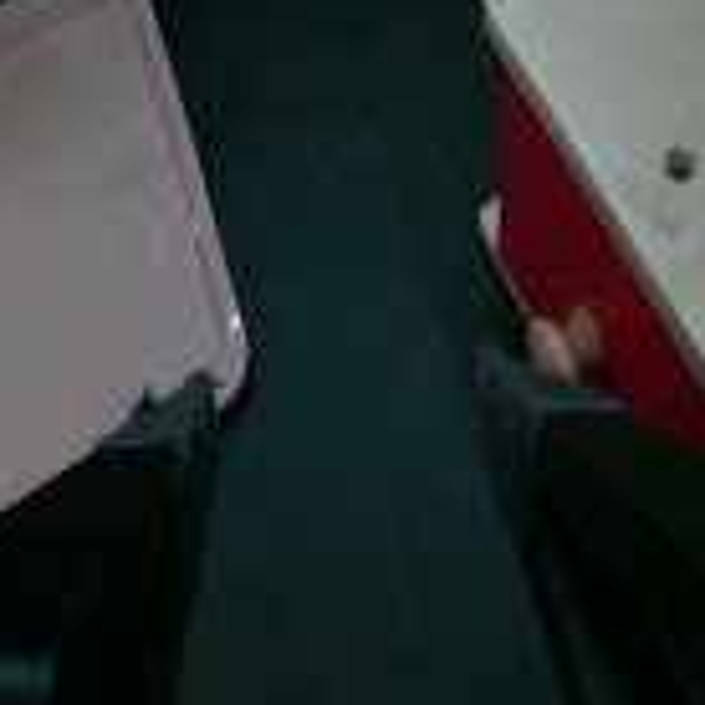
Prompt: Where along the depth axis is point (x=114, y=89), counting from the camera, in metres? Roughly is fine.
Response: 0.41 metres from the camera.

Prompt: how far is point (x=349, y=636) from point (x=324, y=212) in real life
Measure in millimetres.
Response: approx 147 millimetres

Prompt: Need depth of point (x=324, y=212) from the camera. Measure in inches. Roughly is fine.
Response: Roughly 15 inches.

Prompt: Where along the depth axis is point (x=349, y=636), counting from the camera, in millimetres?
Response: It's 312 millimetres away.

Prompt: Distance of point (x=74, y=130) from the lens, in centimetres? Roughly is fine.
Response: Maybe 41 centimetres.

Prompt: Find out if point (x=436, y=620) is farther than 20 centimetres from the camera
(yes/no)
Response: yes

